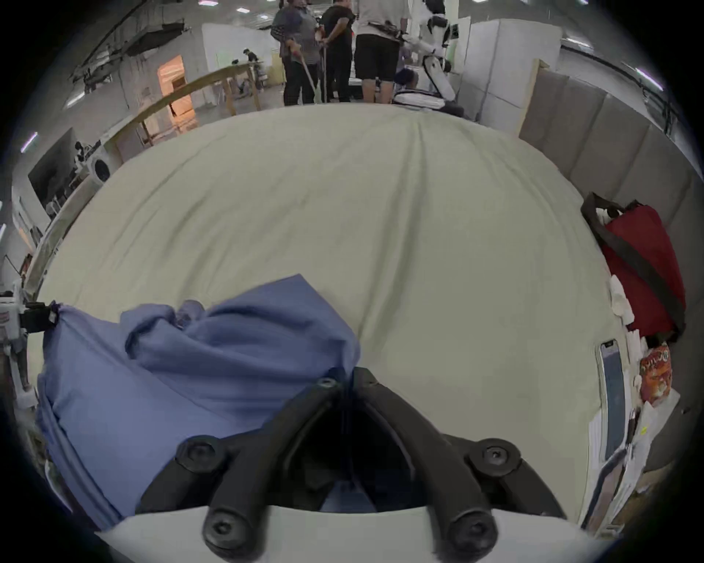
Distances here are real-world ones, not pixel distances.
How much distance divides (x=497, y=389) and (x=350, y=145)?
328 mm

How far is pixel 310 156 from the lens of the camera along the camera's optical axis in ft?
0.794

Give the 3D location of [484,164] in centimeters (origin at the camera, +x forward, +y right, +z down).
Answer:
(26.3, 21.9, -19.5)

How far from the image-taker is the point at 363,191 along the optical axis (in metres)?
0.194

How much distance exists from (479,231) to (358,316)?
141 millimetres

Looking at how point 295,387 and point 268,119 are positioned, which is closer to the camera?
point 295,387

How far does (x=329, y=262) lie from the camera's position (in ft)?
0.480

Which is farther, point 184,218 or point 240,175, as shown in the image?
point 240,175

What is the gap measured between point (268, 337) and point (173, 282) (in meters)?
0.115

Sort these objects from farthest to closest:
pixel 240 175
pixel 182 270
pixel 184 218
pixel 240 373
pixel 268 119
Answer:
pixel 268 119 > pixel 240 175 > pixel 184 218 > pixel 182 270 > pixel 240 373

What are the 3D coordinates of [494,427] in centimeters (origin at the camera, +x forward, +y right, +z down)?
(8.6, 8.6, 8.8)

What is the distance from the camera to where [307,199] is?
18.6 cm

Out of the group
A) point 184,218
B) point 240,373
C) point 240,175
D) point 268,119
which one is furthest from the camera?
point 268,119

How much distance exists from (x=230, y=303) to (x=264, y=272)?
36mm

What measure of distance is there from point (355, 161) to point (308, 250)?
0.155 meters

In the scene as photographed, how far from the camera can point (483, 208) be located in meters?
0.191

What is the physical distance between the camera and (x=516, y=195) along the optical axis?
217 millimetres

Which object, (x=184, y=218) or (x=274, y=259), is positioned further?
(x=184, y=218)

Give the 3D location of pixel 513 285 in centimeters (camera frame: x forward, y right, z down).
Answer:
(13.8, 13.4, 0.3)

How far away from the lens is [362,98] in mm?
1778

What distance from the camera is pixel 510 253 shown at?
0.157m

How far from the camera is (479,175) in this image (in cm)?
23.5

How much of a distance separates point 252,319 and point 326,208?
117 mm
